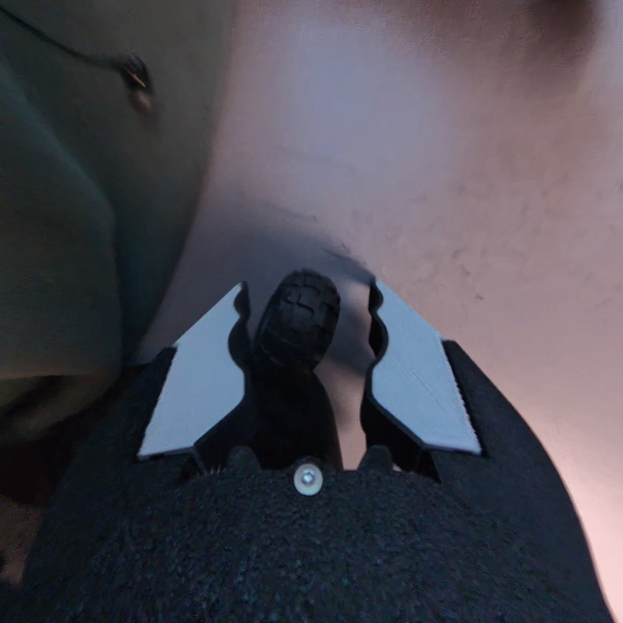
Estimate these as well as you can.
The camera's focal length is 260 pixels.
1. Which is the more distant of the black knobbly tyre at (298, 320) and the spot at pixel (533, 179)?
spot at pixel (533, 179)
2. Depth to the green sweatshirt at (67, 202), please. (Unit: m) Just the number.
0.106
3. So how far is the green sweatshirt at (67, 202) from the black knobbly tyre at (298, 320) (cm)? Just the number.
10.5
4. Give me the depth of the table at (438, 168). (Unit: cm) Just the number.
14.7
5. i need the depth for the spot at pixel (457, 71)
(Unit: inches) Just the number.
5.8
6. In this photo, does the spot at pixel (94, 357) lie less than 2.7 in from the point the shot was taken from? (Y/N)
N
